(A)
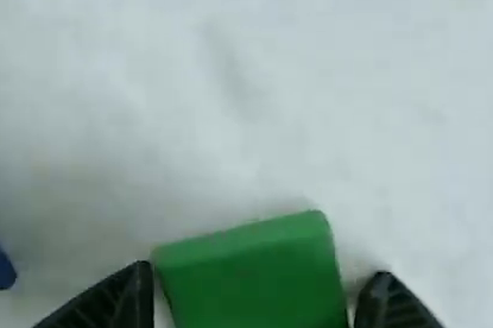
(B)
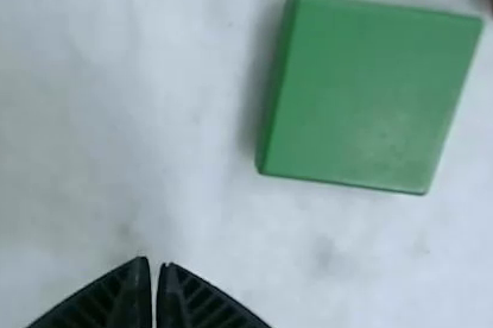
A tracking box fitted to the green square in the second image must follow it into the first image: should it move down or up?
Down
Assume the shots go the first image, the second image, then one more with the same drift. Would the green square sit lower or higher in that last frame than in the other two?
Higher
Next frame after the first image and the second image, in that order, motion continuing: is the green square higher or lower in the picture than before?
Higher
